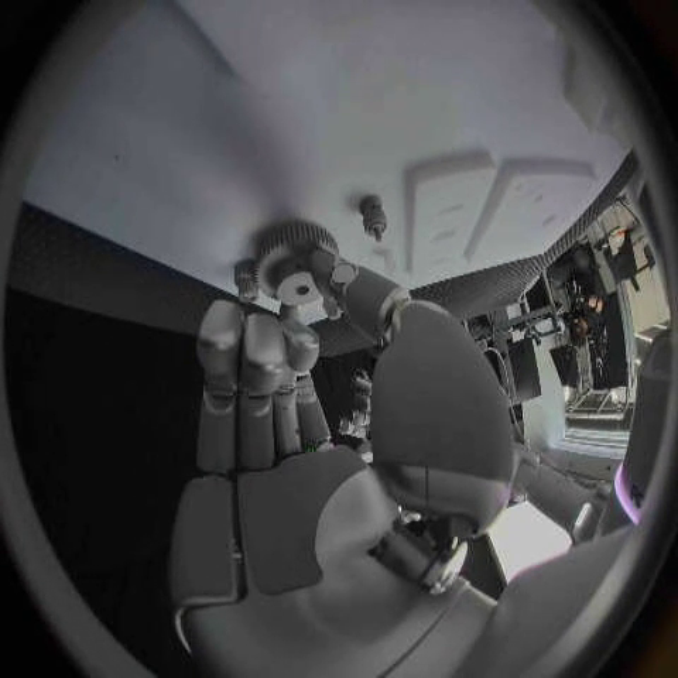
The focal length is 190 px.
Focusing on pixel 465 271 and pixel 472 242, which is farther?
pixel 465 271

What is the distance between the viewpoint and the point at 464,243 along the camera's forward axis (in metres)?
0.14

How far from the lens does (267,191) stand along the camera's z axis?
8.3cm

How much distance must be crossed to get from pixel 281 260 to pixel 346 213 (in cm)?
4.7

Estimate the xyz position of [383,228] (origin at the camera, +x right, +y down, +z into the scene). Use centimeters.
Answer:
(2.9, -5.1, 10.1)

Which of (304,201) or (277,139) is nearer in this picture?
(277,139)

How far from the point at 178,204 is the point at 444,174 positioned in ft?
0.46

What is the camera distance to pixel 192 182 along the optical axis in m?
0.06

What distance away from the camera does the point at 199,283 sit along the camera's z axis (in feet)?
0.46

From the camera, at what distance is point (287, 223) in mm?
107

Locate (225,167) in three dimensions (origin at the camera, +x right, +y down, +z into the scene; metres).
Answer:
(-0.049, -0.062, 0.064)

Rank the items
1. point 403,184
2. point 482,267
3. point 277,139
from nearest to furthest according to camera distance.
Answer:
point 277,139, point 403,184, point 482,267

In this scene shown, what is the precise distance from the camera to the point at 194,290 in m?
0.15

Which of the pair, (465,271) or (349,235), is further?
(465,271)

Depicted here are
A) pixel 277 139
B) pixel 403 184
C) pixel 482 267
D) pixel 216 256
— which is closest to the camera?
pixel 277 139

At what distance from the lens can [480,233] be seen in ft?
0.41

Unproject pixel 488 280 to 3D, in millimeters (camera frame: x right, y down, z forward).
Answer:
(257, -77, 248)

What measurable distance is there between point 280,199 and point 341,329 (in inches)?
11.60

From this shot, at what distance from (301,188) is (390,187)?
4.9 cm

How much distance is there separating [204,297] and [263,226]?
0.11 meters

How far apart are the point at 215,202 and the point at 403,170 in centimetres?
10.0

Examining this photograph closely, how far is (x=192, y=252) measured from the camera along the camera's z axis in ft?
0.34

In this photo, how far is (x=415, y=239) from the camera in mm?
129
